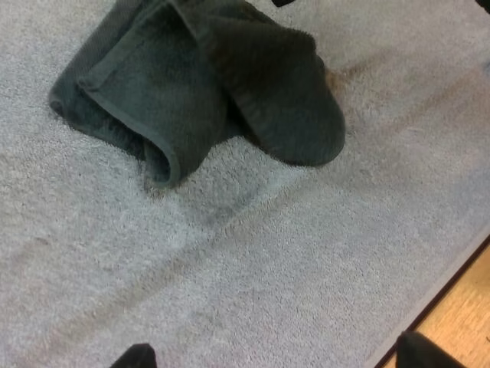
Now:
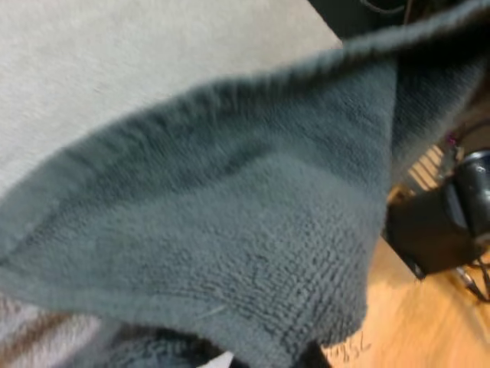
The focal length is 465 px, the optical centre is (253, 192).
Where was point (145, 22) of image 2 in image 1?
out of view
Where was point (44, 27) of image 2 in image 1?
out of view
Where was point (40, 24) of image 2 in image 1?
out of view
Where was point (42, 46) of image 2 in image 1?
out of view
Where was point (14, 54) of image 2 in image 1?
out of view
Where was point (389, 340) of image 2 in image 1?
out of view
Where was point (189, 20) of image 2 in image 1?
out of view
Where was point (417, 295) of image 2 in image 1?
out of view
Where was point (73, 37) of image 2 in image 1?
out of view
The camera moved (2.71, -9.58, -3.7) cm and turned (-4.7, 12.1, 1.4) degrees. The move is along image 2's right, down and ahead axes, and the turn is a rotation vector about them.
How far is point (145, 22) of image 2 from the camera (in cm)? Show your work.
Match in image 1: out of view, so can't triangulate
Estimated depth ≈ 47.7 cm
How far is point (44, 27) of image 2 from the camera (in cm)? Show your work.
Match in image 1: out of view, so can't triangulate
Estimated depth ≈ 42.3 cm
